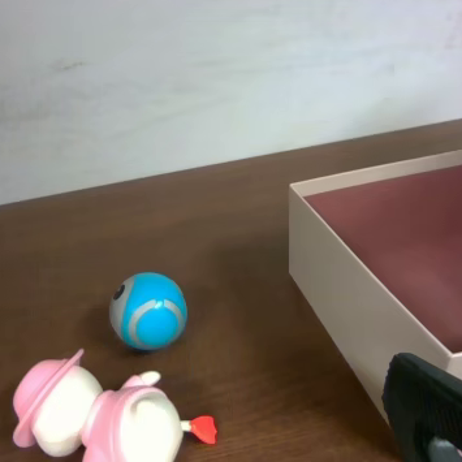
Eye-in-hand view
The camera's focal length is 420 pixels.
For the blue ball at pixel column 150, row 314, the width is 5.7 cm.
